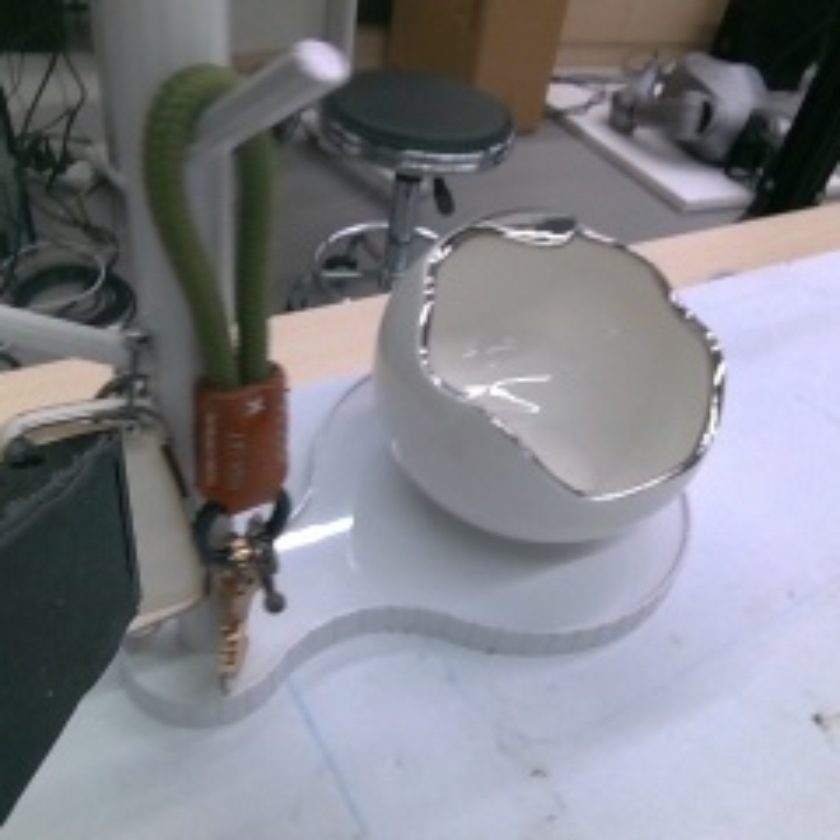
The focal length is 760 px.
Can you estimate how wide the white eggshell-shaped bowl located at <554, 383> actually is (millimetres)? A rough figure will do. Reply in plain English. From the image, the width of the white eggshell-shaped bowl located at <554, 383> is estimated at 131 millimeters.
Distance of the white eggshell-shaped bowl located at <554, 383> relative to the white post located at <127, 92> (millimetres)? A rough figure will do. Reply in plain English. The estimated distance from the white eggshell-shaped bowl located at <554, 383> to the white post located at <127, 92> is 241 millimeters.
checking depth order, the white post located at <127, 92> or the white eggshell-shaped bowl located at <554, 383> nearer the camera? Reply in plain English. The nearer to the camera, of the white post located at <127, 92> and the white eggshell-shaped bowl located at <554, 383>, is the white post.
